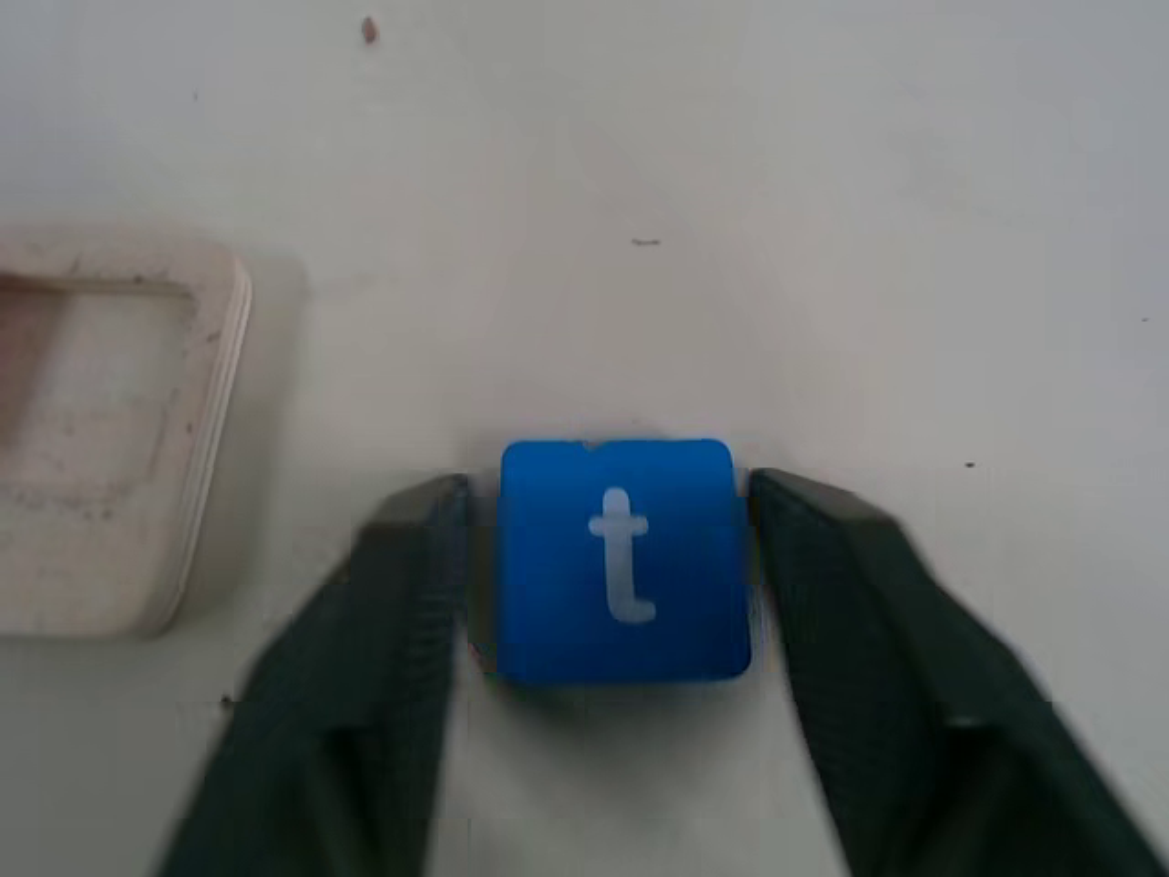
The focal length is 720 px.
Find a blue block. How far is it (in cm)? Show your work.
Pixel: (623, 534)
Edge pixels: (499, 561), (744, 561)
Size in the image = 744 - 499 = 245 px
Real size ≈ 3.3 cm
Distance = focal length · real size / size in the image = 720 · 3.3 / 245 = 9.7 cm
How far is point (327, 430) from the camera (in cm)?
10.7
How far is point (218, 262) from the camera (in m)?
0.11
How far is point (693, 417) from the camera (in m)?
0.11
